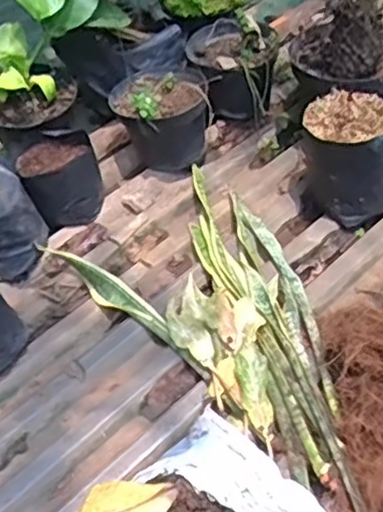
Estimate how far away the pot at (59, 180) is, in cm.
110.0
